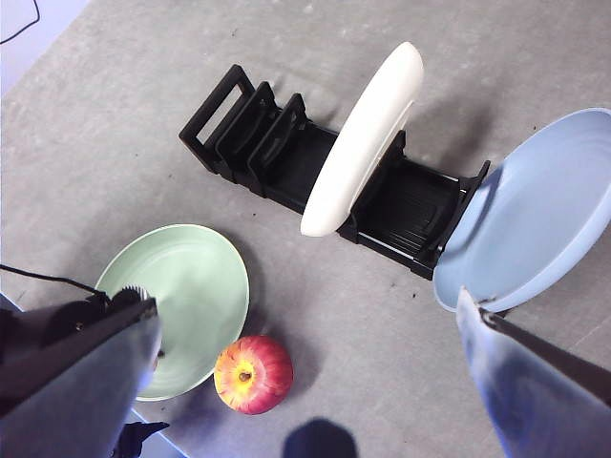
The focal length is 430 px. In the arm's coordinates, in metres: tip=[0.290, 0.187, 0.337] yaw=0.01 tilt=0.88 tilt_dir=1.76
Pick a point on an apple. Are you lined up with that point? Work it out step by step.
Apple: pixel (253, 369)
Spot straight below the gripper: (378, 410)
Error right in the image ≈ -0.108 m
Error up in the image ≈ 0.030 m
Image right, in the arm's axes = (cos(yaw), sin(yaw)) = (cos(0.01), sin(0.01)) = (1.000, 0.010)
Image up, in the arm's axes = (-sin(yaw), cos(yaw)) = (-0.010, 1.000)
Move = error right × image right + error up × image up = -0.108 × (1.000, 0.010) + 0.030 × (-0.010, 1.000) = (-0.108, 0.029) m
Target = tip + move = (0.290, 0.187) + (-0.108, 0.029) = (0.182, 0.216) m
Distance to move = √((-0.108)² + 0.029²) = 0.112 m
Lined up (within 0.02 m)? 0.112 ≥ 0.02, so no
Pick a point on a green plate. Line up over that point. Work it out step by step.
Green plate: pixel (187, 266)
Spot straight below the gripper: (378, 410)
Error right in the image ≈ -0.219 m
Error up in the image ≈ 0.162 m
Image right, in the arm's axes = (cos(yaw), sin(yaw)) = (cos(0.01), sin(0.01)) = (1.000, 0.010)
Image up, in the arm's axes = (-sin(yaw), cos(yaw)) = (-0.010, 1.000)
Move = error right × image right + error up × image up = -0.219 × (1.000, 0.010) + 0.162 × (-0.010, 1.000) = (-0.221, 0.160) m
Target = tip + move = (0.290, 0.187) + (-0.221, 0.160) = (0.069, 0.347) m
Distance to move = √((-0.221)² + 0.160²) = 0.273 m
Lined up before the move (within 0.02 m)? 0.273 ≥ 0.02, so no
